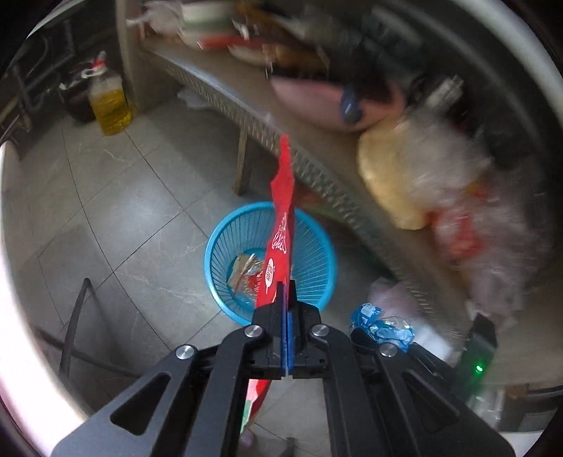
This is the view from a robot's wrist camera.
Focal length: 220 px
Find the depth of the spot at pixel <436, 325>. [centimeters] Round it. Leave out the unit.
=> 31
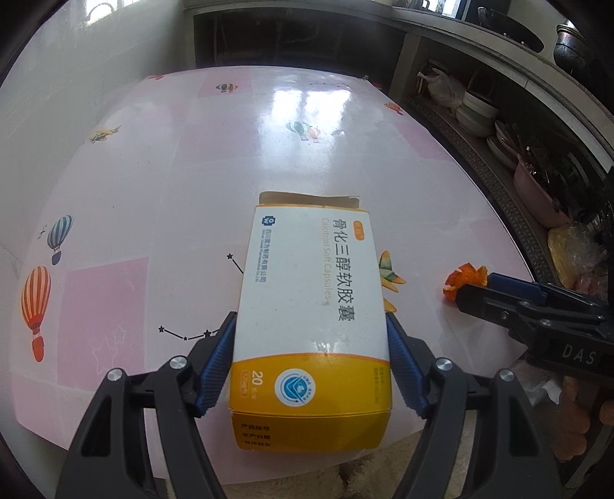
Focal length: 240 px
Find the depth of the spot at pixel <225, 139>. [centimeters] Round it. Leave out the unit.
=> 22
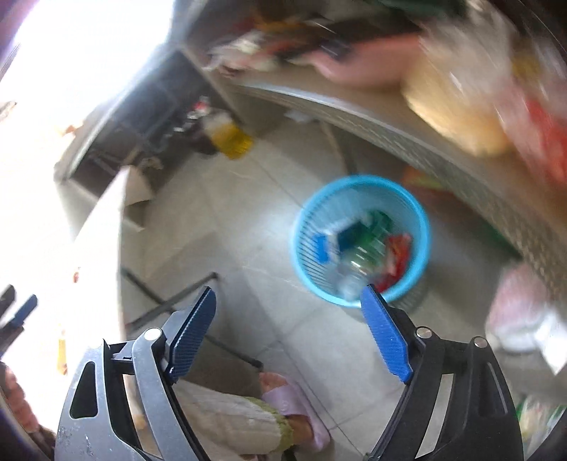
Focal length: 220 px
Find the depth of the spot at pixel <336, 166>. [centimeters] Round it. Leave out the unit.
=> 73
